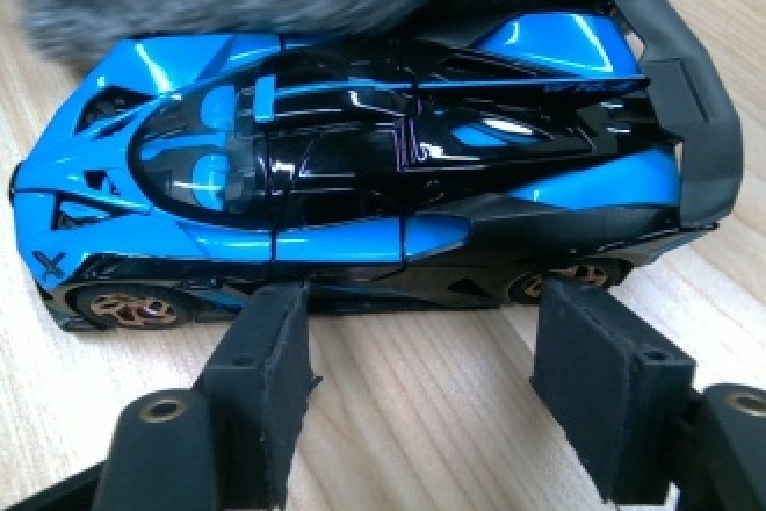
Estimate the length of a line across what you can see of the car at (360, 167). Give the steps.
Real size ≈ 12.9 cm
Edge pixels: (10, 195), (739, 137)
Apparent size = √((739 − 10)² + (195 − 137)²) = 731 px
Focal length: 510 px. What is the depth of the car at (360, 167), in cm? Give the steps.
Distance from the camera = focal length × real size ÷ apparent size = 510 × 12.9 ÷ 731 = 9.0 cm
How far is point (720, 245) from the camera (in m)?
0.122
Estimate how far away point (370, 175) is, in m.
0.083
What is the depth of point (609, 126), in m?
0.087
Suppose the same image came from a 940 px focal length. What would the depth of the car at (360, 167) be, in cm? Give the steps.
Distance from the camera = focal length × real size ÷ apparent size = 940 × 12.9 ÷ 731 = 16.6 cm
